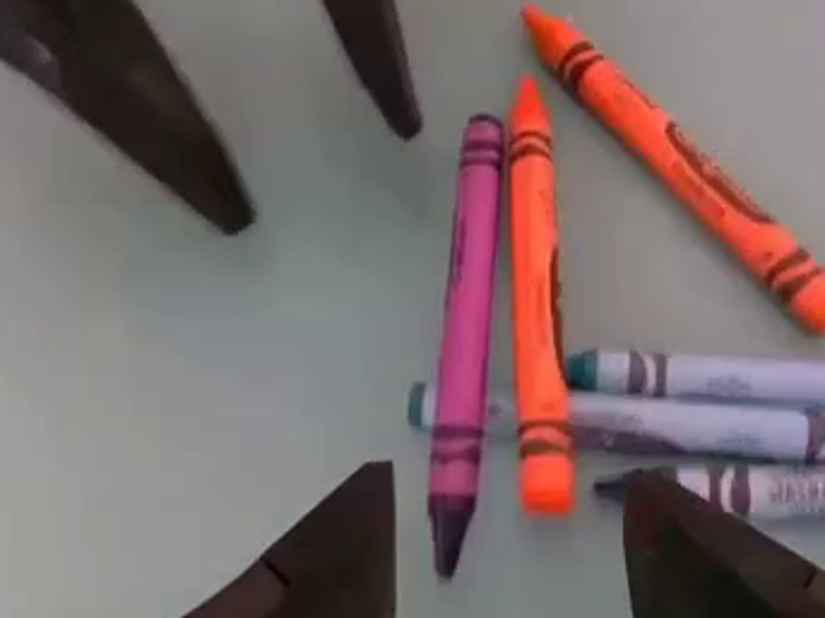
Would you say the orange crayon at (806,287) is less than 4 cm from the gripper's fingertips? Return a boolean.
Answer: False
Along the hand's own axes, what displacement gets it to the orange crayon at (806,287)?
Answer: Right: 5.5 cm, up: 2.2 cm, forward: 3.4 cm
